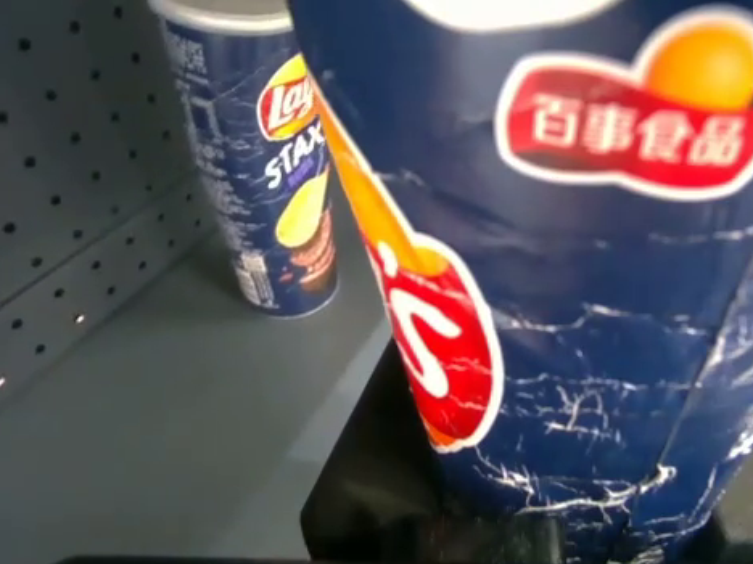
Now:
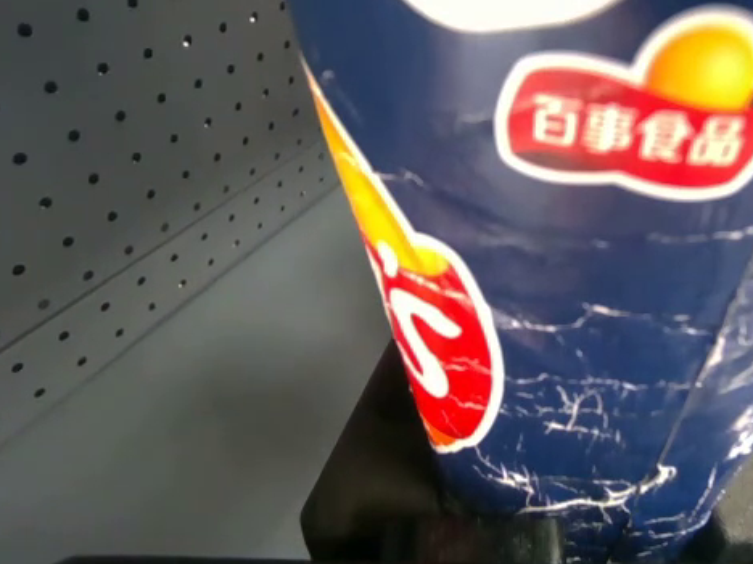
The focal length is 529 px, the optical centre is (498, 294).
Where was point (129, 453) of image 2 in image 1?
[96, 439]
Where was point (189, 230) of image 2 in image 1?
[143, 211]
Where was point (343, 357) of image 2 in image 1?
[313, 333]
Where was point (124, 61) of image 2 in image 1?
[48, 35]
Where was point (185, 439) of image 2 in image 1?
[154, 422]
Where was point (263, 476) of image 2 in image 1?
[233, 455]
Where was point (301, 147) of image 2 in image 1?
hidden
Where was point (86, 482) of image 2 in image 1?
[53, 470]
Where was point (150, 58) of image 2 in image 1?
[77, 31]
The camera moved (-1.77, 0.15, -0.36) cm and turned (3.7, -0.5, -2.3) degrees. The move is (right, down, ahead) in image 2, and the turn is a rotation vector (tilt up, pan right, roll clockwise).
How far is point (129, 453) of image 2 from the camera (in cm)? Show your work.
Match in image 1: (96, 439)
Lens distortion: small
Corrected for the turn = (96, 439) rotated by (-3.7, 0.5, 2.3) degrees = (89, 459)
Shift in x = 89 - 129 = -40 px
Pixels from centre = 89 - 498 = -409 px
Depth = (focal length * move right - pixels from centre * move ahead) / shift = (529 * (-1.77) - (-409) * (-0.36)) / (-40) = (-936.33 - 147.24) / (-40) = -1083.57 / (-40) = 27.1 cm
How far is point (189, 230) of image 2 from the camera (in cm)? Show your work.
Match in image 1: (143, 211)
Lens distortion: small
Corrected for the turn = (143, 211) rotated by (-3.7, 0.5, 2.3) degrees = (156, 232)
Shift in x = 156 - 189 = -33 px
Pixels from centre = 156 - 498 = -342 px
Depth = (focal length * move right - pixels from centre * move ahead) / shift = (529 * (-1.77) - (-342) * (-0.36)) / (-33) = (-936.33 - 123.12) / (-33) = -1059.45 / (-33) = 32.1 cm
